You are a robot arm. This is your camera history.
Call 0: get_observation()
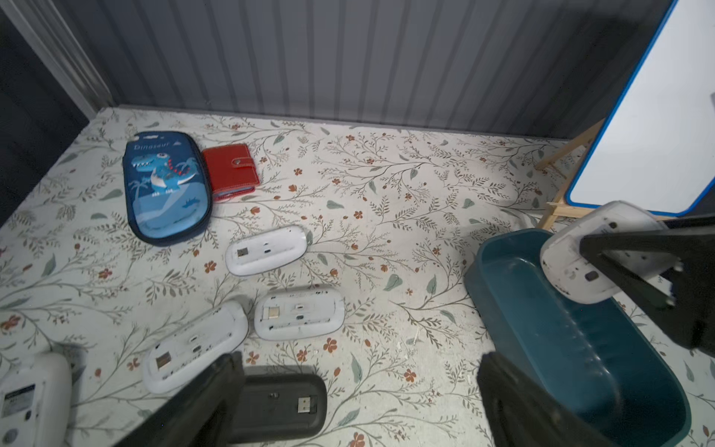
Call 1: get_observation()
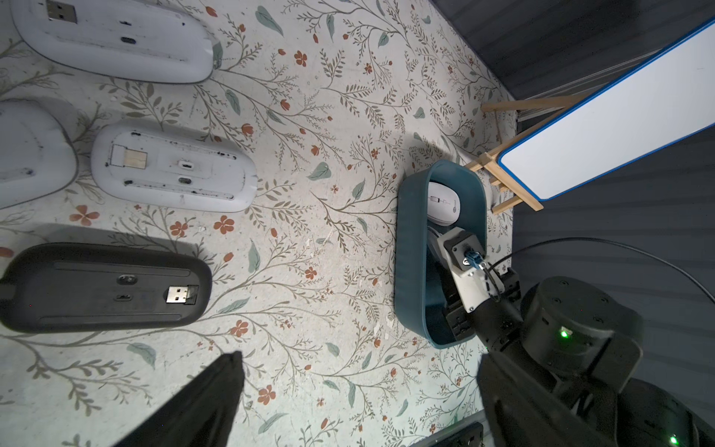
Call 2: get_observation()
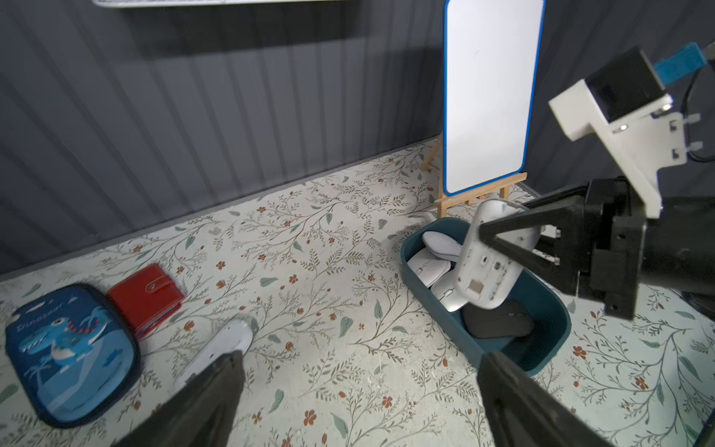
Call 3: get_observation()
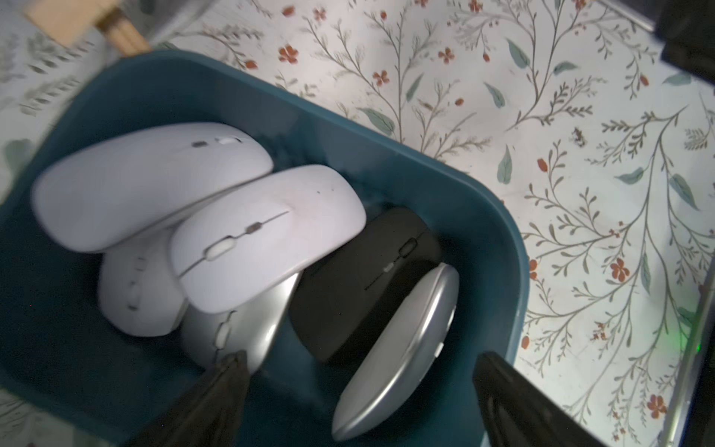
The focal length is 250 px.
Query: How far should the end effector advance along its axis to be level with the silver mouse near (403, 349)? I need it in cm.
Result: About 2.2 centimeters
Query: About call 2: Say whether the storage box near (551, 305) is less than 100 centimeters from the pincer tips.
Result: Yes
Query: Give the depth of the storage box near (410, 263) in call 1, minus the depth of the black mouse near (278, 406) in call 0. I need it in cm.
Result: 7.6 centimeters
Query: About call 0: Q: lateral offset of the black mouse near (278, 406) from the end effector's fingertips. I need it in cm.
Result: 8.2 centimeters to the left
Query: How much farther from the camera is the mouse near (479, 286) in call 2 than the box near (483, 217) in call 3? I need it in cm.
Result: 11.6 centimeters
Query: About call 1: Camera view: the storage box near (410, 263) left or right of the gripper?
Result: Right
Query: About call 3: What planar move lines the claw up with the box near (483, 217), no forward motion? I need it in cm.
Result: 6.6 centimeters to the right, 3.1 centimeters up
